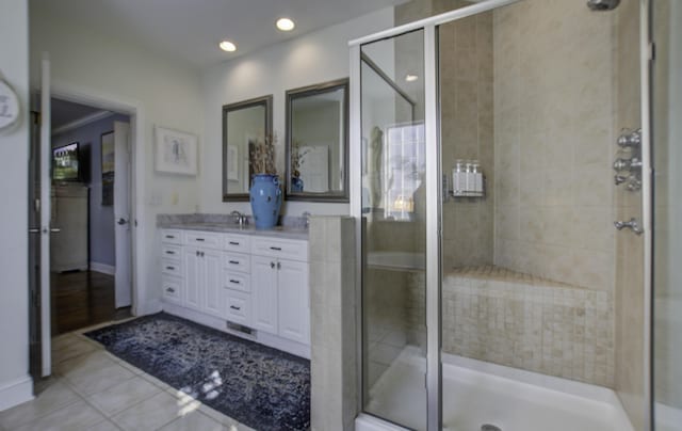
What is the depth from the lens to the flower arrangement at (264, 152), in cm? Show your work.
Opposite edges: (266, 135), (268, 174)
Actual size across the line of sight ~ 38.3 cm
Size in the image = sqrt((268 - 266)**2 + (174 - 135)**2) = 39 px
Focal length ~ 300 px
Distance = focal length * actual size / size in the image = 300 * 38.3 / 39 = 294.6 cm
